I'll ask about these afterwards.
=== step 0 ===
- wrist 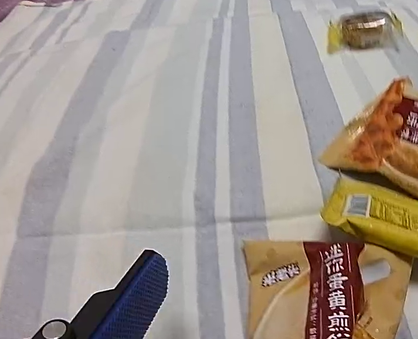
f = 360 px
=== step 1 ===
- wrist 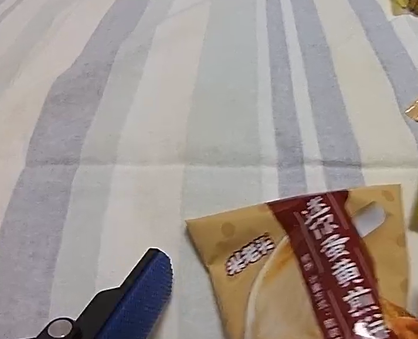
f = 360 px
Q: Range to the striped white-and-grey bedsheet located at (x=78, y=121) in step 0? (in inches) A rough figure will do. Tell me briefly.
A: About 11 inches.
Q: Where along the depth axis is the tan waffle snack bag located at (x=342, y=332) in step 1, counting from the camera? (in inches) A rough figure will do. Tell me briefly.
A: About 3 inches.
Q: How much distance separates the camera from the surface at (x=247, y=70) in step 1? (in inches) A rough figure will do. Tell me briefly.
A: 8 inches or so.
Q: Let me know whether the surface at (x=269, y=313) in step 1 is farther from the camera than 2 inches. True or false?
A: True
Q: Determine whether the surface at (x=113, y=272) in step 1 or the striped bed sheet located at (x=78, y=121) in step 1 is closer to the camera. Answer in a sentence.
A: That would be the surface at (x=113, y=272) in step 1.
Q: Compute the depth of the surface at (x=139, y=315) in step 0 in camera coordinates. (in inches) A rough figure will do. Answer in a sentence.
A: The surface at (x=139, y=315) in step 0 sits about 4 inches away.
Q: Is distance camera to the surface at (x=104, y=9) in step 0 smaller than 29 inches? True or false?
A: True
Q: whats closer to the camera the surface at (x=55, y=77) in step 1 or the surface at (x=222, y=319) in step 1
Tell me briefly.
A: The surface at (x=222, y=319) in step 1.
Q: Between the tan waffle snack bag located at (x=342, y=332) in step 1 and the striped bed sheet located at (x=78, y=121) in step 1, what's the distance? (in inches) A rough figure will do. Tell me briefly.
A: 6 inches or so.
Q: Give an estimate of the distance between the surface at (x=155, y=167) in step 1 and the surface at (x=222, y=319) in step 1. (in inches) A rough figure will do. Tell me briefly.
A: Around 3 inches.
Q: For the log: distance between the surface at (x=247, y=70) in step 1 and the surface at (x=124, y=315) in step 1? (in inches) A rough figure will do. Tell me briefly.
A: Best guess: 6 inches.
